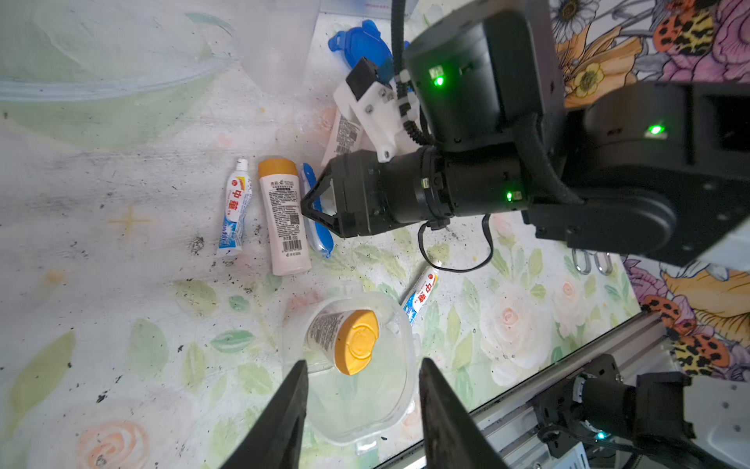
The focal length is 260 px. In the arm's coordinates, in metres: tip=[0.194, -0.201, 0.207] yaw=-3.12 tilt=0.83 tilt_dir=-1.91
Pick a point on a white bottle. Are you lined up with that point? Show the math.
White bottle: at (349, 341)
Going straight down, the gripper lands at: (297, 333)
Error right in the image ≈ 0.019 m
Error up in the image ≈ 0.003 m
Image right, in the arm's axes = (cos(yaw), sin(yaw)) = (cos(-3.12), sin(-3.12)) = (-1.000, -0.022)
Image up, in the arm's axes = (-sin(yaw), cos(yaw)) = (0.022, -1.000)
Move = error right × image right + error up × image up = 0.019 × (-1.000, -0.022) + 0.003 × (0.022, -1.000) = (-0.019, -0.003) m
New position = tip + move = (0.194, -0.201) + (-0.019, -0.003) = (0.175, -0.204) m
Distance to move = √((-0.019)² + (-0.003)²) = 0.019 m
Lined up (within 0.02 m)? 0.019 < 0.02, so yes
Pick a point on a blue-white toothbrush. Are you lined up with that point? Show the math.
Blue-white toothbrush: at (322, 240)
Going straight down, the gripper lands at: (297, 333)
Error right in the image ≈ 0.019 m
Error up in the image ≈ 0.092 m
Image right, in the arm's axes = (cos(yaw), sin(yaw)) = (cos(-3.12), sin(-3.12)) = (-1.000, -0.022)
Image up, in the arm's axes = (-sin(yaw), cos(yaw)) = (0.022, -1.000)
Move = error right × image right + error up × image up = 0.019 × (-1.000, -0.022) + 0.092 × (0.022, -1.000) = (-0.017, -0.092) m
New position = tip + move = (0.194, -0.201) + (-0.017, -0.092) = (0.177, -0.293) m
Distance to move = √((-0.017)² + (-0.092)²) = 0.094 m
Lined up (within 0.02 m)? 0.094 ≥ 0.02, so no
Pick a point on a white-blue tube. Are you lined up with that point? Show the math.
White-blue tube: at (422, 294)
Going straight down, the gripper lands at: (297, 333)
Error right in the image ≈ 0.146 m
Error up in the image ≈ 0.039 m
Image right, in the arm's axes = (cos(yaw), sin(yaw)) = (cos(-3.12), sin(-3.12)) = (-1.000, -0.022)
Image up, in the arm's axes = (-sin(yaw), cos(yaw)) = (0.022, -1.000)
Move = error right × image right + error up × image up = 0.146 × (-1.000, -0.022) + 0.039 × (0.022, -1.000) = (-0.145, -0.042) m
New position = tip + move = (0.194, -0.201) + (-0.145, -0.042) = (0.049, -0.243) m
Distance to move = √((-0.145)² + (-0.042)²) = 0.151 m
Lined up (within 0.02 m)? 0.151 ≥ 0.02, so no
